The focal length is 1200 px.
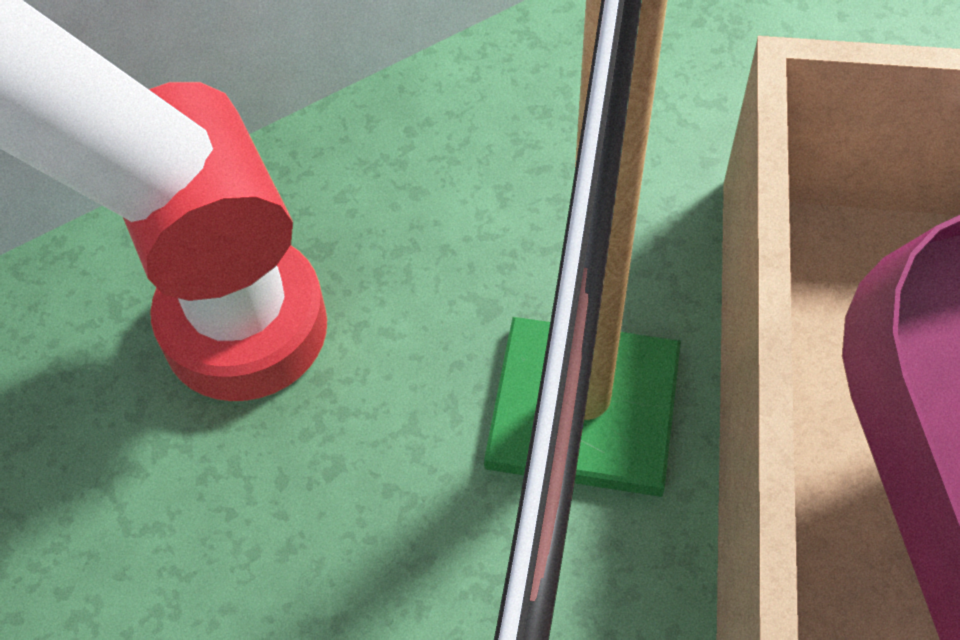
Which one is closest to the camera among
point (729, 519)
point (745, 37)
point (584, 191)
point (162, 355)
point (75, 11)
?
point (584, 191)

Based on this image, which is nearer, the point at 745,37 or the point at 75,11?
the point at 75,11

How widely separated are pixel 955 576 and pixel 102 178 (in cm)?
37.6

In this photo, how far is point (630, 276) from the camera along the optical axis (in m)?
0.684

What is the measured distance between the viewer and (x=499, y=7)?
0.793m

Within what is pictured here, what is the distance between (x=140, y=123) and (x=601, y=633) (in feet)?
1.035

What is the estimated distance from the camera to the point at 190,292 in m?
0.558

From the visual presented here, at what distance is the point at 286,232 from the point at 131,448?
16.4 cm

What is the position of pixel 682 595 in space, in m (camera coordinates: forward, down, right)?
(0.585, 0.134, 0.099)

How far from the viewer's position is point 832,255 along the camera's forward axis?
684mm

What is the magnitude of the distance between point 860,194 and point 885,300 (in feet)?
0.733

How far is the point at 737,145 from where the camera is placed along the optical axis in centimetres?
66.3

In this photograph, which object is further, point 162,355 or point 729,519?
point 162,355

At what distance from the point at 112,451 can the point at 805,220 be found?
0.409m

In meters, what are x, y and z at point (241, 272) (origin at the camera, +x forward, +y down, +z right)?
(0.564, -0.022, -0.112)

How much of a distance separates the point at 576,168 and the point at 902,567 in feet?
1.269

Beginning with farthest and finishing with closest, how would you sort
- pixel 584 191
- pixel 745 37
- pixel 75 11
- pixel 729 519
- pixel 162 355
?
1. pixel 745 37
2. pixel 162 355
3. pixel 75 11
4. pixel 729 519
5. pixel 584 191

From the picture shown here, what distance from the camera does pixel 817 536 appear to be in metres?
0.596

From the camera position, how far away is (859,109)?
2.075 feet

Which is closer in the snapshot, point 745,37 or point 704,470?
point 704,470

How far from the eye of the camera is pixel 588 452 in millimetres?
610

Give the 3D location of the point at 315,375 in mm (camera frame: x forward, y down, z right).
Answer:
(655, 30, -90)

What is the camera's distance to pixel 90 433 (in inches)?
25.19
